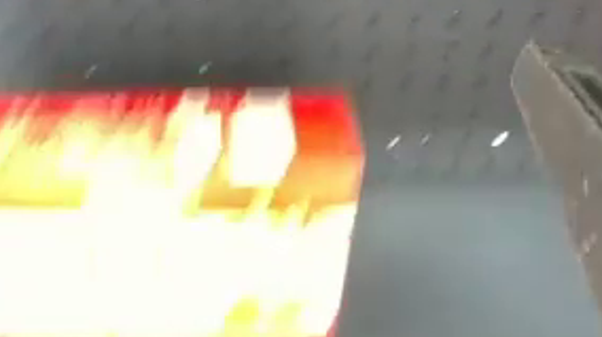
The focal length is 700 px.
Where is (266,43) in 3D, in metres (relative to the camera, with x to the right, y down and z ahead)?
(-0.024, -0.081, 0.445)

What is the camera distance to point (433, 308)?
1.481 ft

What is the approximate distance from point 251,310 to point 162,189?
0.311ft

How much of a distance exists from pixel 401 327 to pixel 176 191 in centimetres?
17.3

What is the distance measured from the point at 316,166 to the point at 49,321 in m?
0.18

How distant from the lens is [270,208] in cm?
35.2

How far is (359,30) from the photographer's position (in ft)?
1.46

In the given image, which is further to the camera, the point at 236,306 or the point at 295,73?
the point at 295,73

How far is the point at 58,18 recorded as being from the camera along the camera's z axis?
1.365 feet

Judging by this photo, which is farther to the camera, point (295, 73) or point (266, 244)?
point (295, 73)

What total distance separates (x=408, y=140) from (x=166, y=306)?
0.694 ft

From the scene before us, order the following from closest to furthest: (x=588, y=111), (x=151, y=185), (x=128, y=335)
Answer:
1. (x=588, y=111)
2. (x=151, y=185)
3. (x=128, y=335)

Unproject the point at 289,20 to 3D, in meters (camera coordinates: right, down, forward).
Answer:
(-0.008, -0.094, 0.436)

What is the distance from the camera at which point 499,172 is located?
0.53 meters

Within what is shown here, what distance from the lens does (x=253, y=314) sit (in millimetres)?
401

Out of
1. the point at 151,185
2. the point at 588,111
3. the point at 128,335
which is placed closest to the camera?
the point at 588,111

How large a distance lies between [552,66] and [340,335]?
1.100 ft

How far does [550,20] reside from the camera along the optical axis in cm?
45.5

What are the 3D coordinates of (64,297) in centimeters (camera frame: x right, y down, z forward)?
(-13.3, 7.3, 38.4)

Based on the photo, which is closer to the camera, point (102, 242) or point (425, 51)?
point (102, 242)

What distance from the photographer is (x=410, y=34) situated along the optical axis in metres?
0.45

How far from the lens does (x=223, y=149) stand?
0.36m

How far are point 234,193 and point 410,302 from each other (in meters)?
0.16
